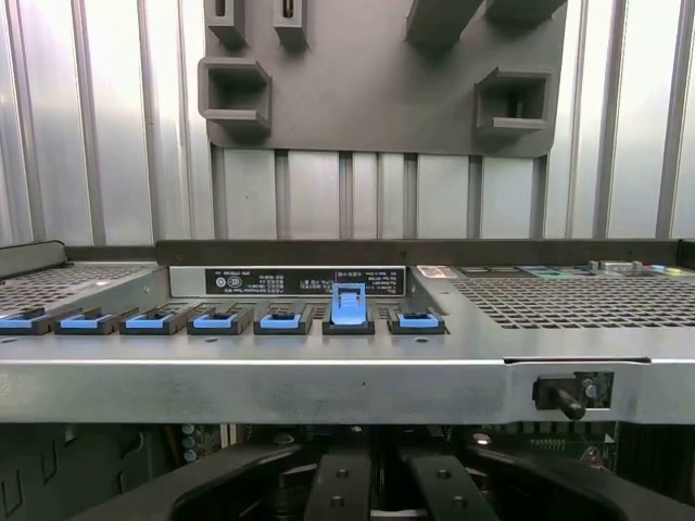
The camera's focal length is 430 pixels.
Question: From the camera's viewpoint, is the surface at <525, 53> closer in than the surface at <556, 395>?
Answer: No

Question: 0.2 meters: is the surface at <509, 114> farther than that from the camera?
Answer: Yes

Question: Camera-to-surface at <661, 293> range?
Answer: Roughly 0.178 meters

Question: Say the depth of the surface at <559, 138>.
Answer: Roughly 0.260 meters

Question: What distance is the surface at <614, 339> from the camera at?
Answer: Roughly 0.119 meters

